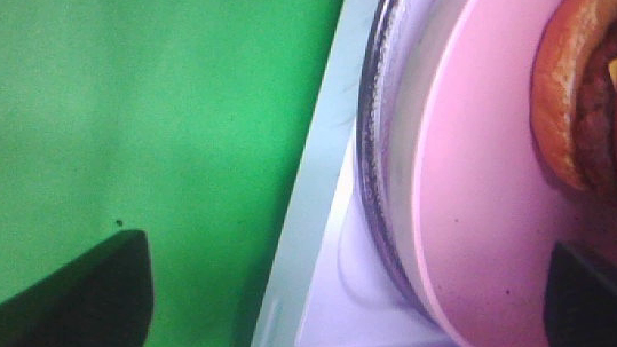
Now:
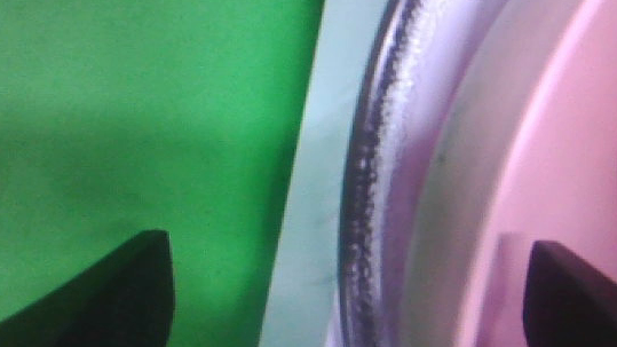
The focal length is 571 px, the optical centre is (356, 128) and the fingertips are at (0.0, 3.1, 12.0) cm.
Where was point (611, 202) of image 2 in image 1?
[521, 106]
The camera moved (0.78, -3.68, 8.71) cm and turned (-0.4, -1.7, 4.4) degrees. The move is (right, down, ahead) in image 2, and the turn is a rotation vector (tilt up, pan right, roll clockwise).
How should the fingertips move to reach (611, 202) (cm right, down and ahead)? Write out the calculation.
Match in image 1: (521, 106)
Lens distortion: small
With the camera's turn undone = (521, 106) rotated by (0.4, 1.7, -4.4) degrees = (537, 88)
Disparity in y = 88 − 202 = -114 px
Pixels from centre = 88 − 128 = -40 px
Depth = (focal length × move down − pixels from centre × move ahead) / disparity = (571 × (-3.68) − (-40) × 8.71) / (-114) = (-2101.28 − (-348.4)) / (-114) = -1752.88 / (-114) = 15.4 cm
Right of the camera = (x − centre x) × depth / focal length = (611 − 356) × 15.4 / 571 = 6.9 cm
Down from the camera = (y − centre y) × depth / focal length = (202 − 128) × 15.4 / 571 = 2.0 cm
Offset = (right, down, depth) − fingertips = (6.9, 2.0, 15.4) − (0.0, 3.1, 12.0) = (6.9, -1.1, 3.4) cm
Would closing now pinch that exact spot? no
